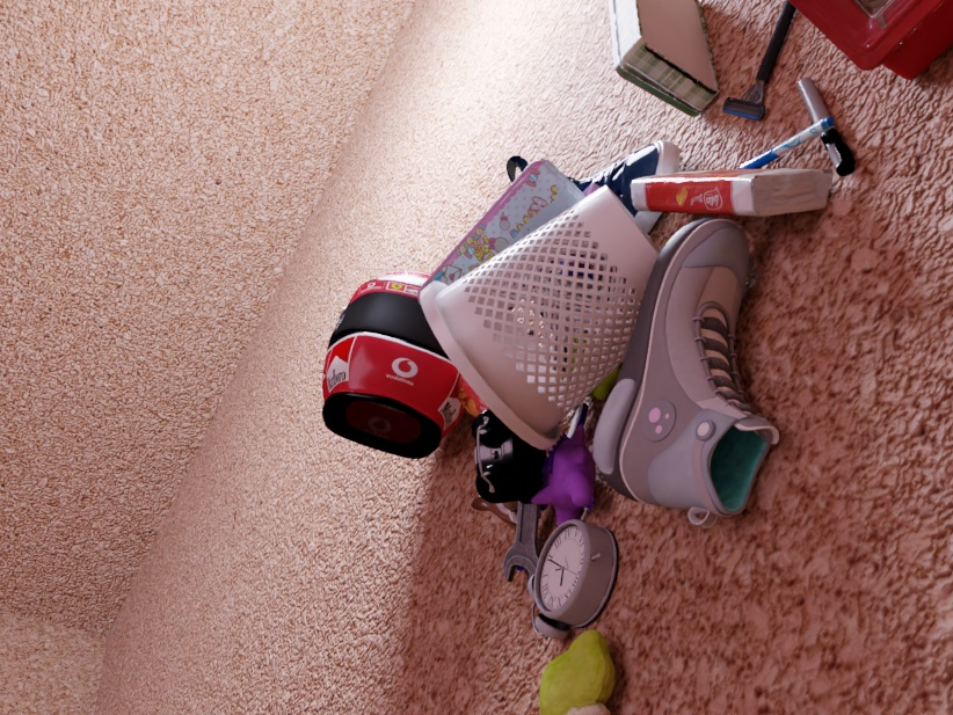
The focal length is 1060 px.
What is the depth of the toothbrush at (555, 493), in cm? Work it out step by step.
Edge pixels: (590, 406), (505, 563)
Physical size across the view ~ 18.6 cm
Apparent size = sqrt((590 - 505)**2 + (563 - 406)**2) = 179 px
Depth = focal length * physical size / apparent size = 1060 * 18.6 / 179 = 110.1 cm
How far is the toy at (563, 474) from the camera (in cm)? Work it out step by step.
Edge pixels: (586, 438), (556, 518)
Physical size across the view ~ 8.4 cm
Apparent size = sqrt((586 - 556)**2 + (518 - 438)**2) = 85 px
Depth = focal length * physical size / apparent size = 1060 * 8.4 / 85 = 104.8 cm
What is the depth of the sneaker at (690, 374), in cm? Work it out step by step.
Edge pixels: (735, 222), (633, 499)
Physical size across the view ~ 24.1 cm
Apparent size = sqrt((735 - 633)**2 + (499 - 222)**2) = 295 px
Depth = focal length * physical size / apparent size = 1060 * 24.1 / 295 = 86.6 cm
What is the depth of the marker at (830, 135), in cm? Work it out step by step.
Edge pixels: (803, 77), (850, 174)
Physical size across the view ~ 9.3 cm
Apparent size = sqrt((850 - 803)**2 + (174 - 77)**2) = 108 px
Depth = focal length * physical size / apparent size = 1060 * 9.3 / 108 = 91.3 cm
